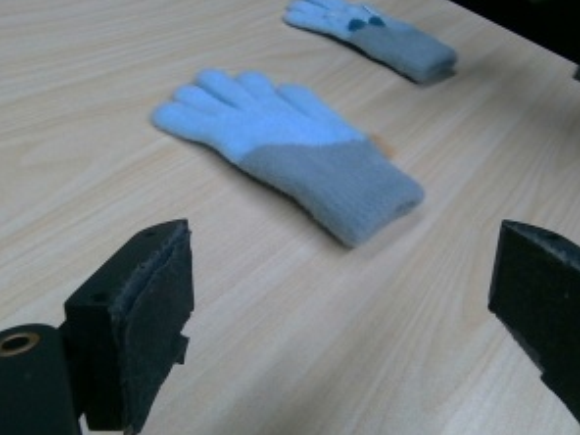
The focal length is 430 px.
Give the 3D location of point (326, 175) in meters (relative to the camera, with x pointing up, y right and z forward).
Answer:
(0.019, 0.016, 0.187)

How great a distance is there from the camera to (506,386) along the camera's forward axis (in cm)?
15.4

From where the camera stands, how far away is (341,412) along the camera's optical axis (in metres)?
0.137

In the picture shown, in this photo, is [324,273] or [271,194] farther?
[271,194]

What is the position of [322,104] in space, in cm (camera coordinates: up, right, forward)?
(6.3, 1.8, 23.9)

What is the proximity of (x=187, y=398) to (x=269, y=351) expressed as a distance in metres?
0.030

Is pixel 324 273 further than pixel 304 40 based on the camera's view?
No

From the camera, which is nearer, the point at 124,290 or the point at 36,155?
the point at 124,290

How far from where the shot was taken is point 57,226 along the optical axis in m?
0.163

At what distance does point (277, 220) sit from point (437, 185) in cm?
9.6

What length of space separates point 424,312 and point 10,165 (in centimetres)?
17.9

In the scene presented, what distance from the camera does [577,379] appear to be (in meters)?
0.071

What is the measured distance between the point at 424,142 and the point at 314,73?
0.085 m

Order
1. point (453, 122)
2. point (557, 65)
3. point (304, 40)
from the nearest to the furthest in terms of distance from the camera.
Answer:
1. point (453, 122)
2. point (304, 40)
3. point (557, 65)

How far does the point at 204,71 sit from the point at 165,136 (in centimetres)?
5.4

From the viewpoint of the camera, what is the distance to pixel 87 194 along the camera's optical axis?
17.6cm

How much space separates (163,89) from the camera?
234mm

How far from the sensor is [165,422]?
12.6 centimetres

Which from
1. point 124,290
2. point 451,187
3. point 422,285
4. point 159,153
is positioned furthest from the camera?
point 451,187

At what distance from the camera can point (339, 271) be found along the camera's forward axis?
17.5 cm

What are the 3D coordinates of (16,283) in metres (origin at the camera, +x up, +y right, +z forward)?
(-0.022, -0.092, 0.146)

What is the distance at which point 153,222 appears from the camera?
17.3cm

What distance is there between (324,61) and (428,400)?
0.745 feet
